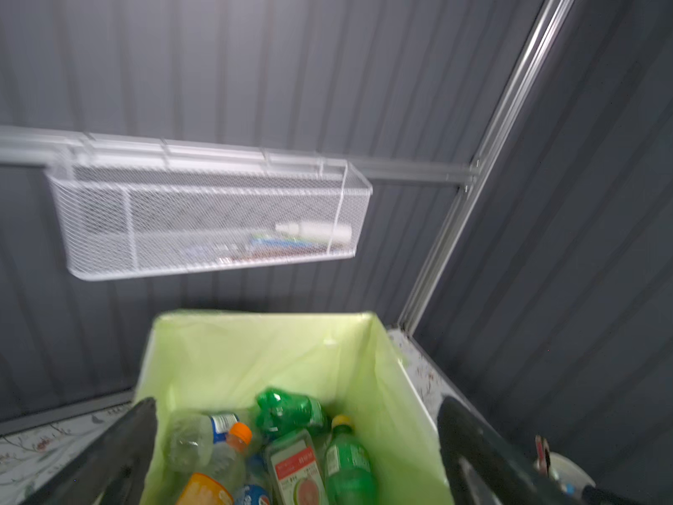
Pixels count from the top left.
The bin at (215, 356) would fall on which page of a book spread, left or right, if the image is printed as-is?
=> Left
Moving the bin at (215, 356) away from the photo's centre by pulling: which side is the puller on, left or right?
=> Left
